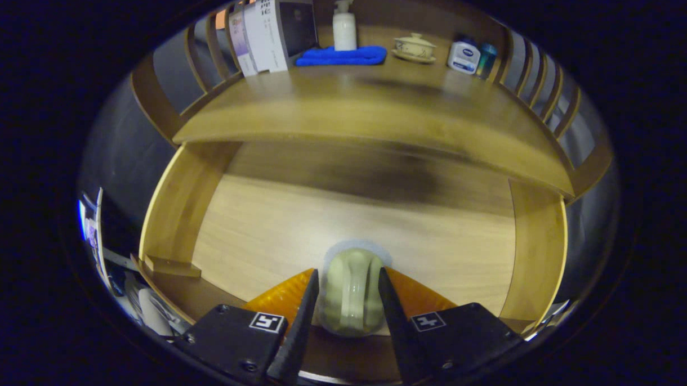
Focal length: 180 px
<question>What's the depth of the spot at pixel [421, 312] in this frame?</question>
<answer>~6.9 cm</answer>
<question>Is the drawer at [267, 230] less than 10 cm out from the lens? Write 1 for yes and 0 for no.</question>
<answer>0</answer>
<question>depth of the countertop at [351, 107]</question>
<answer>~13.5 cm</answer>
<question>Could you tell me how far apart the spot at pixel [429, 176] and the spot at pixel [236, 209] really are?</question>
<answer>~28.3 cm</answer>
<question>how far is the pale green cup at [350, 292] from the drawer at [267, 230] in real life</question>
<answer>~13.8 cm</answer>
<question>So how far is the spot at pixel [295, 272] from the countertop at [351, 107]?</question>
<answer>~19.9 cm</answer>
